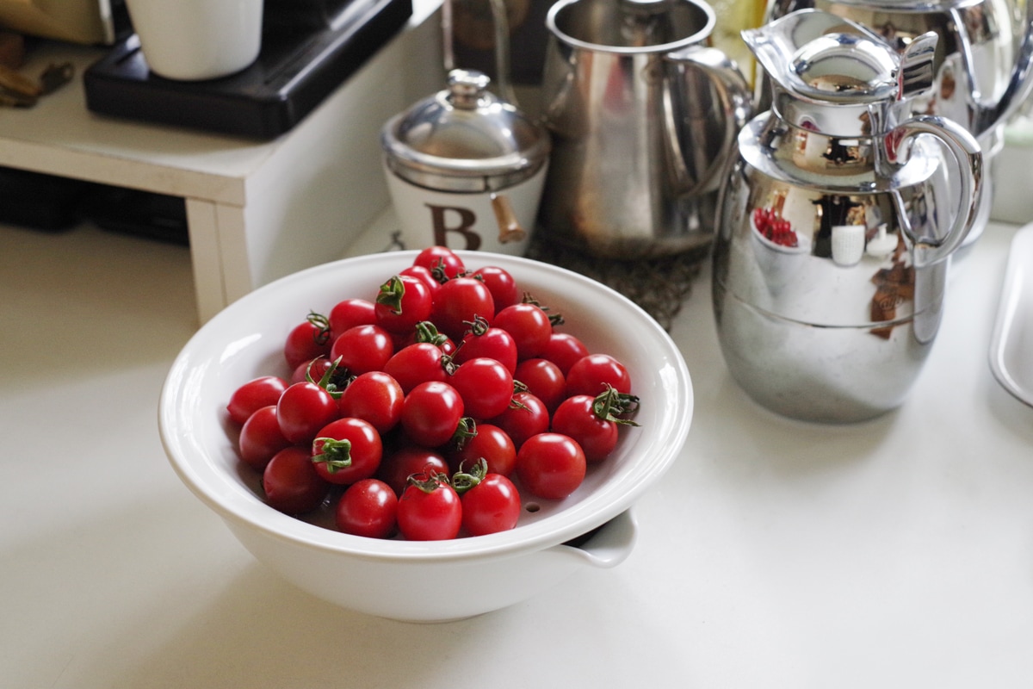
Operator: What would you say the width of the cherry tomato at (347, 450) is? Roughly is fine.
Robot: 3 centimeters.
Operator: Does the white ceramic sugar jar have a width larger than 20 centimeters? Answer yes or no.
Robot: No.
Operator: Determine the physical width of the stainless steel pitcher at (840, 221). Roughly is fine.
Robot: 13 centimeters.
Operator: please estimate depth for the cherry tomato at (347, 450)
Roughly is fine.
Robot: 69 centimeters.
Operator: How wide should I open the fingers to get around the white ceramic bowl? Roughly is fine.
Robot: 23 centimeters.
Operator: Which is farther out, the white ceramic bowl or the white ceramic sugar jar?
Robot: The white ceramic sugar jar.
